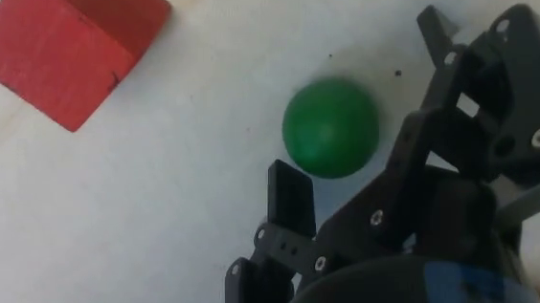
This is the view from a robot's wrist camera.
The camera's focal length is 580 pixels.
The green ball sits 236 mm from the camera.
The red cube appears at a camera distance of 205 mm.
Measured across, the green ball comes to 41 mm.
